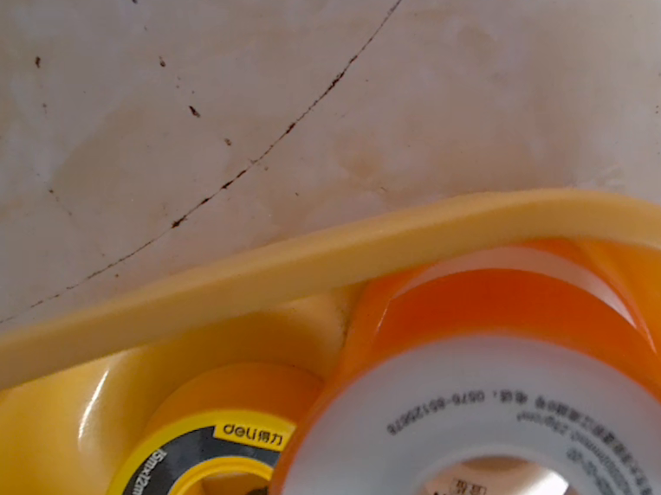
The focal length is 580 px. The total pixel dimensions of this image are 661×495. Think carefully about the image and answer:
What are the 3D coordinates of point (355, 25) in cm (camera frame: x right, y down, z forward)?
(0.6, -4.6, 12.9)

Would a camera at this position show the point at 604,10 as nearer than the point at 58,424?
Yes

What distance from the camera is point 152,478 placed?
0.14 m

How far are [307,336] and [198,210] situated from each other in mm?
36

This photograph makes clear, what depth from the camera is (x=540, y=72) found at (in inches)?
4.95

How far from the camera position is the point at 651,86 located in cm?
12.3

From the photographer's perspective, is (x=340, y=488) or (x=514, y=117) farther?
(x=514, y=117)

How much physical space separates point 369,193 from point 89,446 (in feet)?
0.27

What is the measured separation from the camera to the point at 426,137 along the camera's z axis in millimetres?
133

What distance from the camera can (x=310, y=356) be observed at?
145 millimetres

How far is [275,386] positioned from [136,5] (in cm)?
8.2

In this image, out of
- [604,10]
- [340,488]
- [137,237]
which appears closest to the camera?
[340,488]

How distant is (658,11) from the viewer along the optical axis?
119 millimetres

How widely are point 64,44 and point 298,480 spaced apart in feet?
0.33

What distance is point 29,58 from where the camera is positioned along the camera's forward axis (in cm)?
13.9

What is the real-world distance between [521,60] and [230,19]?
64 mm

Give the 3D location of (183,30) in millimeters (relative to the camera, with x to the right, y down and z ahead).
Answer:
(-29, -44, 134)

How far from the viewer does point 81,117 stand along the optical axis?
141mm

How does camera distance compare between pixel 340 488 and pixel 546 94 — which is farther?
pixel 546 94

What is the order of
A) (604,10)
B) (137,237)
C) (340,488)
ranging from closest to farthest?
(340,488), (604,10), (137,237)

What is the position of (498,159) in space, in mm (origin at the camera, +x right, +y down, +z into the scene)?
(40, -20, 132)

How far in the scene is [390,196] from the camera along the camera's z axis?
5.41 inches

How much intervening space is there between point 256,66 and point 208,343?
0.198ft
